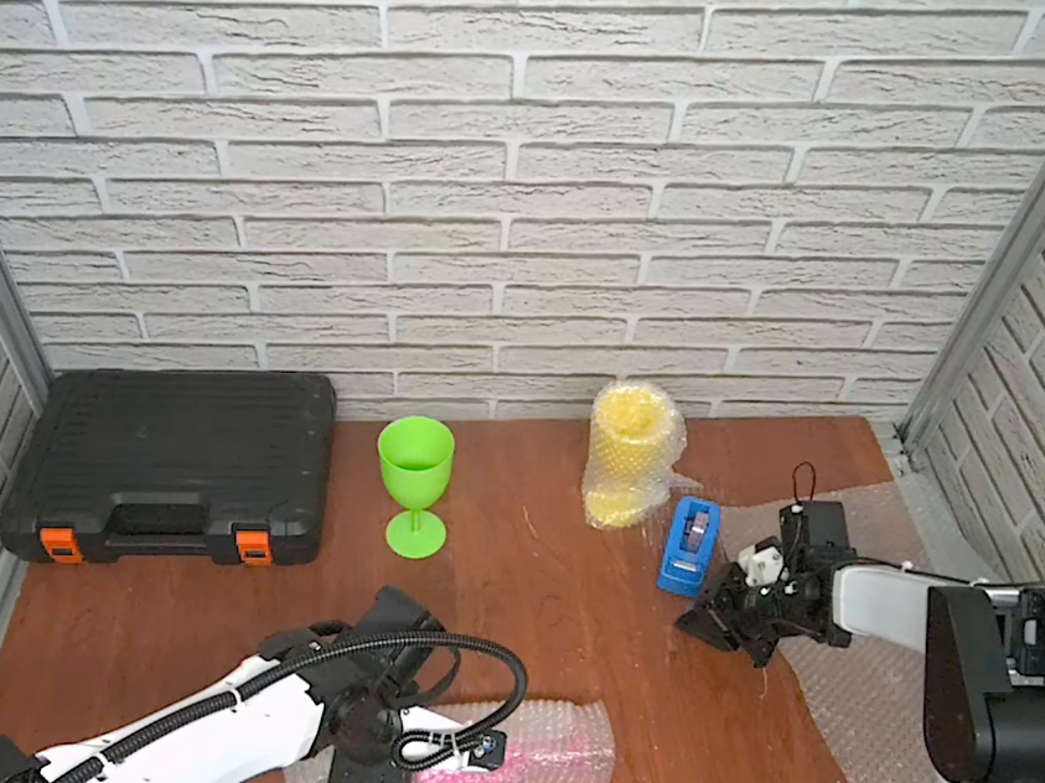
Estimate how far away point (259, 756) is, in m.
0.56
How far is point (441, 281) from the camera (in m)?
1.10
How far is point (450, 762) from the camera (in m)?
0.74
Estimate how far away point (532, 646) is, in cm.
101.4
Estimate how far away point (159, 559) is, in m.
1.09
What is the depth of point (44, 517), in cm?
102.9
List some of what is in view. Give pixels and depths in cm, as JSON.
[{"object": "yellow plastic wine glass", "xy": [631, 421], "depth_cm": 105.3}, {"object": "green plastic wine glass", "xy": [415, 454], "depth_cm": 103.3}, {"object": "black plastic tool case", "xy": [122, 462], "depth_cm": 109.9}]
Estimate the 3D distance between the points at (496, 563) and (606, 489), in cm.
16.4
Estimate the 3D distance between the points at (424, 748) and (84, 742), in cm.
31.6
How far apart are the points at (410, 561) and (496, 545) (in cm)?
10.8
